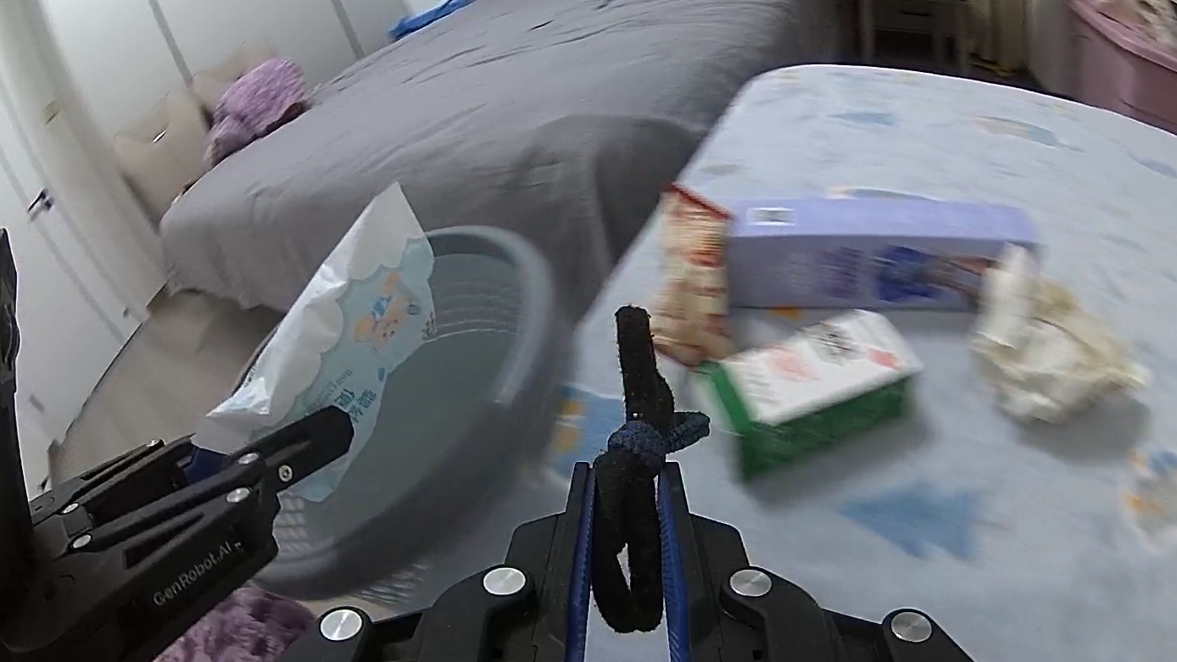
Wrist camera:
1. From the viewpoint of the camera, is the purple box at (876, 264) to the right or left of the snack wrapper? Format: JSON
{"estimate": "right"}
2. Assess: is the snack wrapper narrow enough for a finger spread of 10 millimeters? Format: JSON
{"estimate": false}
